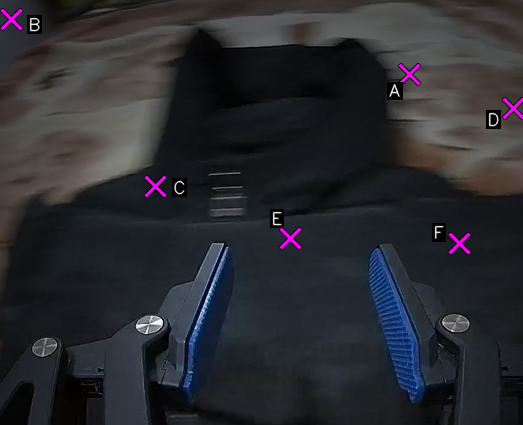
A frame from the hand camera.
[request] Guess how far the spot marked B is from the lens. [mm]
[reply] 1388 mm.
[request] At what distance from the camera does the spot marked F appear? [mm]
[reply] The depth is 244 mm.
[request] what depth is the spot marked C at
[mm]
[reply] About 362 mm.
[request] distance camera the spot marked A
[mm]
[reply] Roughly 452 mm from the viewpoint.
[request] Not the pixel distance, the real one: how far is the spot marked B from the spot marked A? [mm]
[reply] My estimate is 1961 mm.
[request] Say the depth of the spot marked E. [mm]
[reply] It's about 271 mm away.
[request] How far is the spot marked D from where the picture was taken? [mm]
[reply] It's about 358 mm away.
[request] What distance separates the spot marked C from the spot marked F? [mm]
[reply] roughly 284 mm
